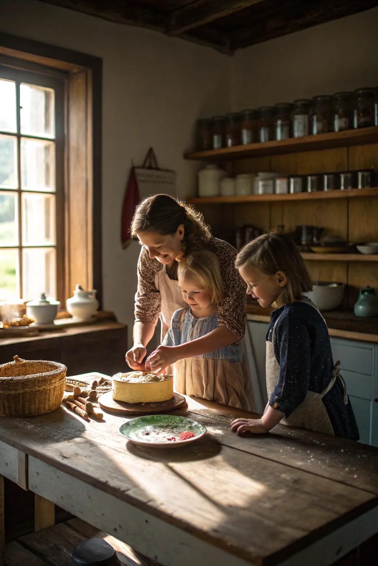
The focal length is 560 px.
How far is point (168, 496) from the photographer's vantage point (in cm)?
127

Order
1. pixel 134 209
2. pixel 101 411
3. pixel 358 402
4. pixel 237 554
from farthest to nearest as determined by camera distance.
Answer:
pixel 134 209, pixel 358 402, pixel 101 411, pixel 237 554

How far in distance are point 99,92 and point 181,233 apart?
172 cm

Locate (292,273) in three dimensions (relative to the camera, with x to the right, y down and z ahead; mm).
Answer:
(326, -31, 1770)

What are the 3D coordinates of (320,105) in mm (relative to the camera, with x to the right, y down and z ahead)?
(809, -1095, 3459)

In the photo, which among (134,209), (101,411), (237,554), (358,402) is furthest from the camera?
(134,209)

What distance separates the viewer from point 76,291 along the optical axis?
3459 millimetres

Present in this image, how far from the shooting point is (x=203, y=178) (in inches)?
166

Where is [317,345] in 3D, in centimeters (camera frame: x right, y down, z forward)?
(39, 19, 171)

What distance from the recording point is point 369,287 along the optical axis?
3.40m

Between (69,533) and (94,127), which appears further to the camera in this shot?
(94,127)

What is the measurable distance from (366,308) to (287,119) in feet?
4.41

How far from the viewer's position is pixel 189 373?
2.22 m

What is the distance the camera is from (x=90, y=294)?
350 centimetres

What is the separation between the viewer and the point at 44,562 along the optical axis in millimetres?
2029

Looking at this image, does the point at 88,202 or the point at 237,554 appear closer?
the point at 237,554

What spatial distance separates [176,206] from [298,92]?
85.8 inches

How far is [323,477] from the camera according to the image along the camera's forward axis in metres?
1.38

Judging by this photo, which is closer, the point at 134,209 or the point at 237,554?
the point at 237,554

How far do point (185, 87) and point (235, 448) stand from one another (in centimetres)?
318

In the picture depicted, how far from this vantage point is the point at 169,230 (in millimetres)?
2193

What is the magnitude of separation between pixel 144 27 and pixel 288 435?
307 centimetres

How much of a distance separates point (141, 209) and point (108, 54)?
185 centimetres
